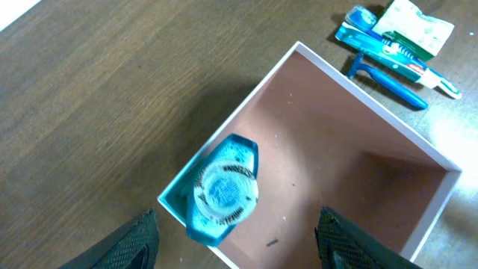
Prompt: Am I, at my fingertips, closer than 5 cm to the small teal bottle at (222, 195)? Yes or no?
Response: Yes

